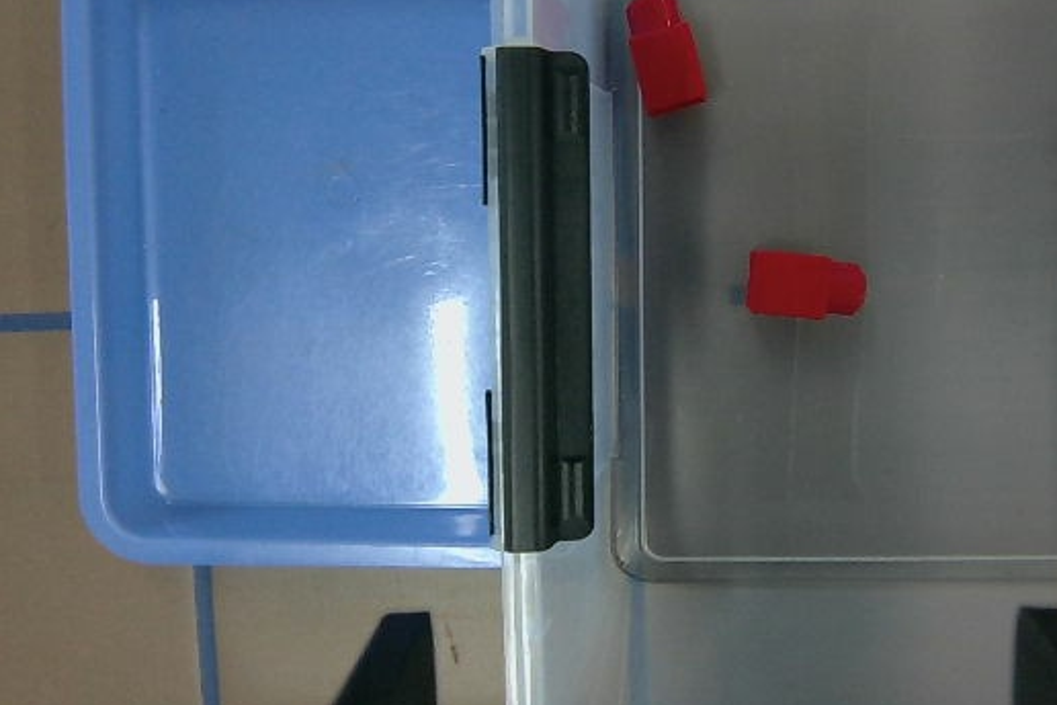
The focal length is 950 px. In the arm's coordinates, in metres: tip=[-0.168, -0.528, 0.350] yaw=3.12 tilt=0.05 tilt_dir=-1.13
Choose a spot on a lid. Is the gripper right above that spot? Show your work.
Lid: pixel (279, 265)
Spot straight below the gripper: (694, 345)
Offset right in the picture ≈ -0.223 m
Offset up in the picture ≈ 0.044 m
Picture right, in the arm's axes = (cos(yaw), sin(yaw)) = (cos(3.12), sin(3.12)) = (-1.000, 0.022)
Picture up, in the arm's axes = (-sin(yaw), cos(yaw)) = (-0.022, -1.000)
Move = offset right × picture right + offset up × picture up = -0.223 × (-1.000, 0.022) + 0.044 × (-0.022, -1.000) = (0.222, -0.049) m
New position = tip + move = (-0.168, -0.528) + (0.222, -0.049) = (0.054, -0.577) m
Distance to move = √(0.222² + (-0.049)²) = 0.227 m
Lined up (within 0.02 m)? 0.227 ≥ 0.02, so no
